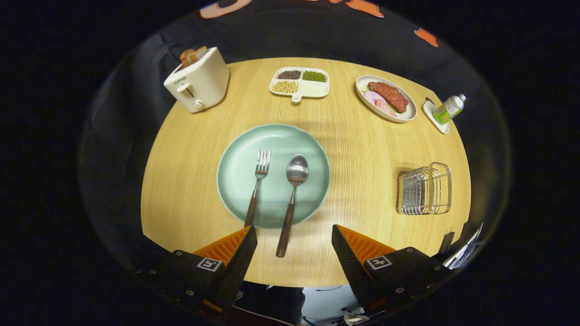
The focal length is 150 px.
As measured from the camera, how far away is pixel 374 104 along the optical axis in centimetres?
31.1

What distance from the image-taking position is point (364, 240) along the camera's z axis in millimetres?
102

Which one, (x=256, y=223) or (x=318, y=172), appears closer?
(x=256, y=223)

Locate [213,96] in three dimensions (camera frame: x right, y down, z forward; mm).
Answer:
(-206, -213, 297)

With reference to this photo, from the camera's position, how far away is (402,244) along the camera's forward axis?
225 mm

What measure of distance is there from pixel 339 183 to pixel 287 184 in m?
0.098

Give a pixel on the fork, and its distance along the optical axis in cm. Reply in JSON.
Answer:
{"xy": [257, 185], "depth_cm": 25.1}

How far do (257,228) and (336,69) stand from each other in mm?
581

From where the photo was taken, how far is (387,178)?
27.0cm

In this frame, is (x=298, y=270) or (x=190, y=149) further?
(x=190, y=149)

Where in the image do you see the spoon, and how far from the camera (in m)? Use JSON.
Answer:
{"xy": [291, 199], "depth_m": 0.252}

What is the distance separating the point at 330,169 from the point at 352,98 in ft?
0.848

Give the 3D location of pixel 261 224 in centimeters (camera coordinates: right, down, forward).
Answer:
(-5.5, 10.8, 23.2)

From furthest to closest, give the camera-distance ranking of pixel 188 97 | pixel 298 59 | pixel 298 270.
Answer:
pixel 298 59
pixel 188 97
pixel 298 270

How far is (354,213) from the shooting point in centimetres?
25.4

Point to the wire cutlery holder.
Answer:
(425, 189)

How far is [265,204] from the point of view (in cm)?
25.6

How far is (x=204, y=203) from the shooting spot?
266mm

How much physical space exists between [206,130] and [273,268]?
0.389 meters

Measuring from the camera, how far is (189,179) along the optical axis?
0.281 m

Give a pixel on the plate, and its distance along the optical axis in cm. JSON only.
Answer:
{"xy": [235, 149], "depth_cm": 27.4}
